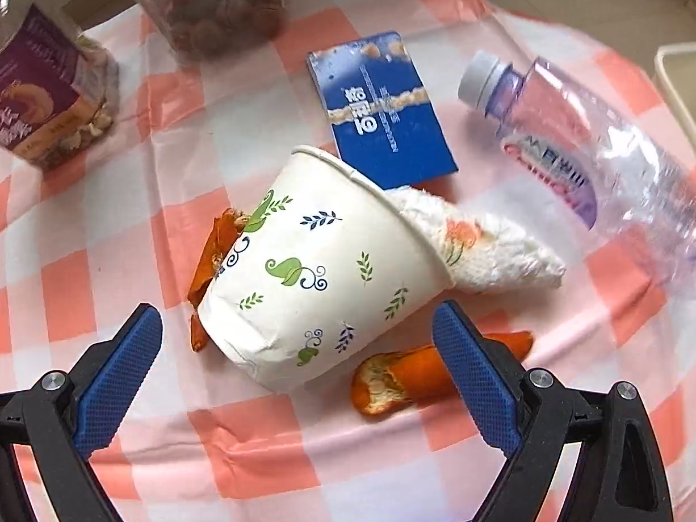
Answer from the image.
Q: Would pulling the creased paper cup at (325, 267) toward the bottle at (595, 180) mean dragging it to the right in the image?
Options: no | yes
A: yes
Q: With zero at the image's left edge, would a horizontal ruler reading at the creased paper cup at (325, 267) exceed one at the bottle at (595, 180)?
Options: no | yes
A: no
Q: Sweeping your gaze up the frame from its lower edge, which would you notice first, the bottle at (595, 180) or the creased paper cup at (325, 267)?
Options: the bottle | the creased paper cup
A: the creased paper cup
